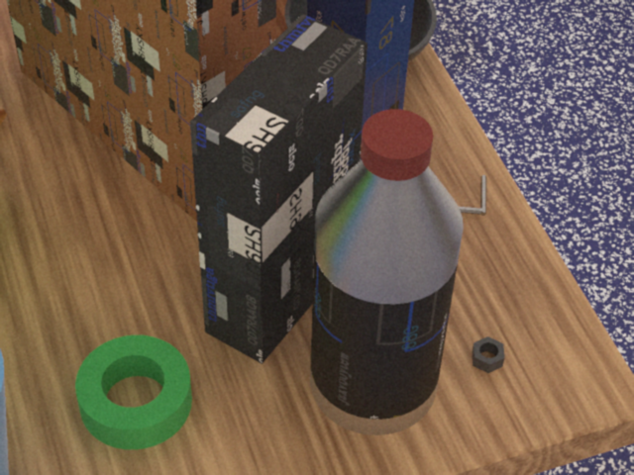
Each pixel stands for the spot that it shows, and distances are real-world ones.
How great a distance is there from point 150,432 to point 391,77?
0.250 meters

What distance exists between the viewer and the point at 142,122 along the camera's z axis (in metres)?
0.741

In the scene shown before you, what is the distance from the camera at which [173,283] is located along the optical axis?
0.728 meters

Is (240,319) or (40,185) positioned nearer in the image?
(240,319)

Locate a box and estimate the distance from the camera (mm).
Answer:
(272, 179), 598 mm

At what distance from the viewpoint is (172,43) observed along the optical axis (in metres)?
0.664

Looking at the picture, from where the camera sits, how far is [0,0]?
34.83 inches

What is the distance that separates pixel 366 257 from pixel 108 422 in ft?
0.551

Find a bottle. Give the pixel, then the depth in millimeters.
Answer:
(383, 280), 572 millimeters

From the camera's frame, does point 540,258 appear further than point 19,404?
Yes

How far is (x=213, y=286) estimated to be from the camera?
669 millimetres

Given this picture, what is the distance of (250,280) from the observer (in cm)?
64.5

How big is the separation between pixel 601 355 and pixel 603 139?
1.468m

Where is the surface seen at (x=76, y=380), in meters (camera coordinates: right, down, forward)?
(-0.122, 0.072, 0.662)

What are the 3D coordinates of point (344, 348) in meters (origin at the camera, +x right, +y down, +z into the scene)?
(0.013, 0.053, 0.619)

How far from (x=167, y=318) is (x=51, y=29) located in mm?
190

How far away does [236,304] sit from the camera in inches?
26.28

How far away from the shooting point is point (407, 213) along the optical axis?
1.841 ft

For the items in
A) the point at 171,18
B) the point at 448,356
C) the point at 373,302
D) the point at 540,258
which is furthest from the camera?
the point at 540,258
